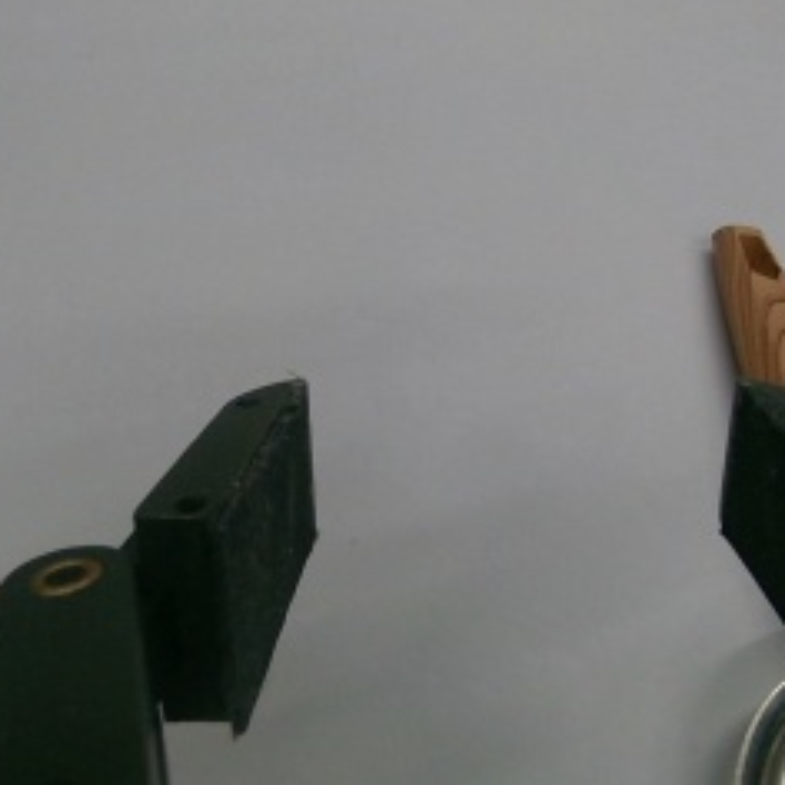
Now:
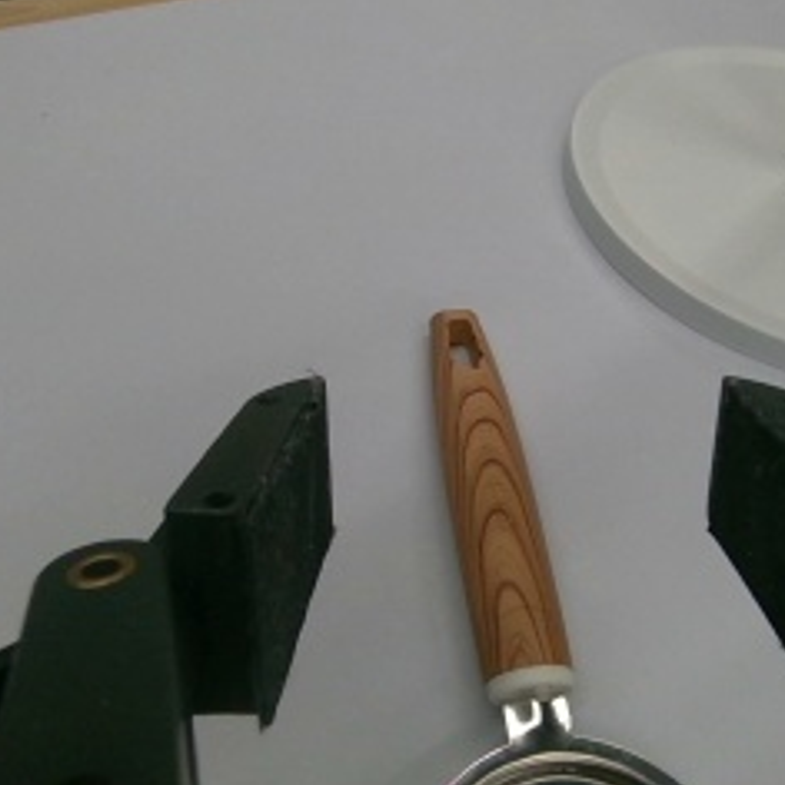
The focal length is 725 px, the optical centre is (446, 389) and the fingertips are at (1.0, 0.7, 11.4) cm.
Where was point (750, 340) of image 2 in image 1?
out of view
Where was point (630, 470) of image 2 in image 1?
out of view
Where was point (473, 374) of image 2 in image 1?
[775, 285]
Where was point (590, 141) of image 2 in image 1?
out of view
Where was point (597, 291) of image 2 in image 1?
out of view
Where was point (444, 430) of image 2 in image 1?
[738, 334]
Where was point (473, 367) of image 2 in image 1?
[773, 279]
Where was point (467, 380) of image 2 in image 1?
[769, 290]
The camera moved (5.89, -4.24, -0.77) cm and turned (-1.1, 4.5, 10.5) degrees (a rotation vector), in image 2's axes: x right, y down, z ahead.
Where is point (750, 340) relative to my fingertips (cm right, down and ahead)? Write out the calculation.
In image 1: out of view, so can't triangulate
Depth by eye ≈ 24.1 cm
Right of the camera = (x - centre x) * depth / focal length = (750 - 446) * 24.1 / 725 = 10.1 cm
Down from the camera = (y - centre y) * depth / focal length = (340 - 389) * 24.1 / 725 = -1.6 cm
Offset = (right, down, depth) - fingertips = (10.1, -1.6, 24.1) - (1.0, 0.7, 11.4) = (9.1, -2.3, 12.7) cm
Is that point where the fingertips would close? no
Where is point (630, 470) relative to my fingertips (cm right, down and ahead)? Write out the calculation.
In image 1: out of view, so can't triangulate
Depth by eye ≈ 21.2 cm
Right of the camera = (x - centre x) * depth / focal length = (630 - 446) * 21.2 / 725 = 5.4 cm
Down from the camera = (y - centre y) * depth / focal length = (470 - 389) * 21.2 / 725 = 2.4 cm
Offset = (right, down, depth) - fingertips = (5.4, 2.4, 21.2) - (1.0, 0.7, 11.4) = (4.4, 1.7, 9.8) cm
Is that point where the fingertips would close? no
